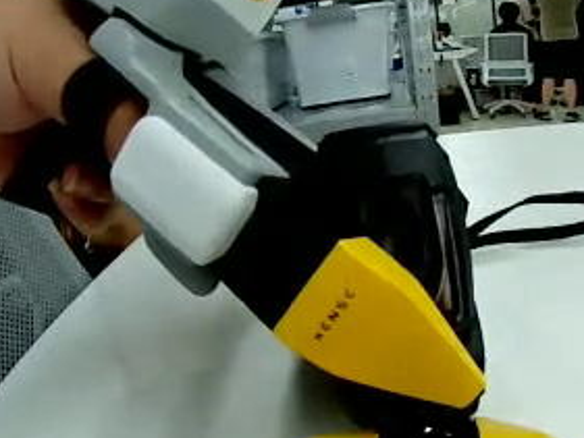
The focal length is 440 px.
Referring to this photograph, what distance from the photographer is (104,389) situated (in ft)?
0.585

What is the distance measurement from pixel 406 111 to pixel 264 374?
2.806 feet

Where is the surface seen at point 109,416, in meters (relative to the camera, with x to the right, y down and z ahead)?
(-0.082, 0.078, 0.160)

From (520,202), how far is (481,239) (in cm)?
6.4

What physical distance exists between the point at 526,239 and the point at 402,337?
5.88 inches

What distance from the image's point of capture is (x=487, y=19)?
489.4 cm

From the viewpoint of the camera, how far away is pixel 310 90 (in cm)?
113.2

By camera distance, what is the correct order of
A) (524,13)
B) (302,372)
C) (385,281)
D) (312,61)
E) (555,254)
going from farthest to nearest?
(524,13) > (312,61) > (555,254) > (302,372) > (385,281)

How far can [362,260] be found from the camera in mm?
96

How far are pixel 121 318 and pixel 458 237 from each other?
19.7 cm

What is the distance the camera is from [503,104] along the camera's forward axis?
3793 millimetres

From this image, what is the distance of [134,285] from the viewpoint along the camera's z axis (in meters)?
0.276

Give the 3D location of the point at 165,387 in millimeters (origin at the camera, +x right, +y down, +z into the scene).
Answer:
(-57, 68, 172)

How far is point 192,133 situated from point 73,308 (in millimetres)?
220

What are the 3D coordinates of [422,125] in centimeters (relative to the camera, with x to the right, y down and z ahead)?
(4.0, -3.0, 13.1)

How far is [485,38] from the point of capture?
11.954 ft

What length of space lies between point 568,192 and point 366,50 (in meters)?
0.931

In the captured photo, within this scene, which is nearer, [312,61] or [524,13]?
[312,61]

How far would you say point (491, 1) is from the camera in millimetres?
4817

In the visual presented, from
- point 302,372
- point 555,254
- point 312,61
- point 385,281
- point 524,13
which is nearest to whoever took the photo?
point 385,281

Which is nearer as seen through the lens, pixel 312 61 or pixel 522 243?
pixel 522 243

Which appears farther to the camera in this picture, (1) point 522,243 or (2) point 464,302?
(1) point 522,243

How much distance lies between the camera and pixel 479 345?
11.5 cm
